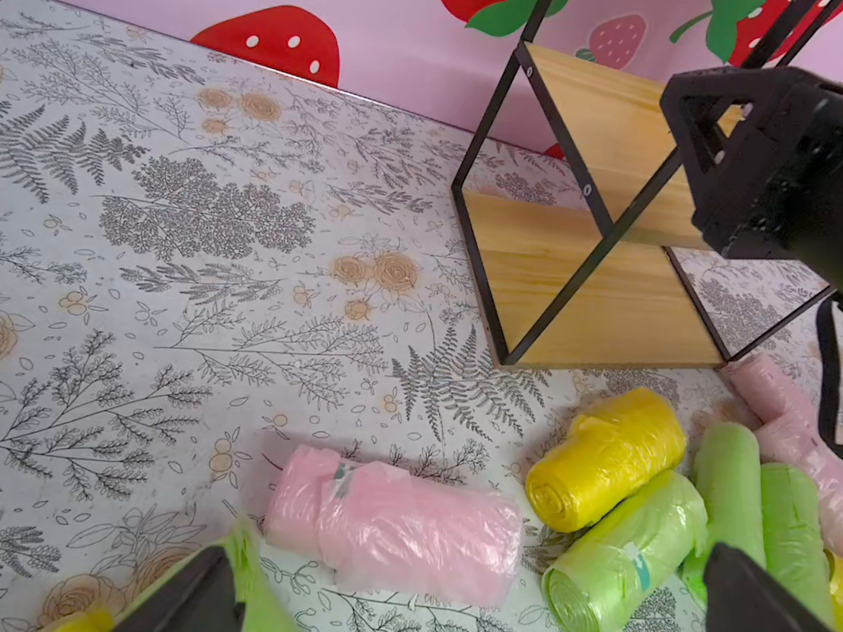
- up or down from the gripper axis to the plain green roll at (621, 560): Down.
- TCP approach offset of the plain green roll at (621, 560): 155mm.
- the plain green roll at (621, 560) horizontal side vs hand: Right.
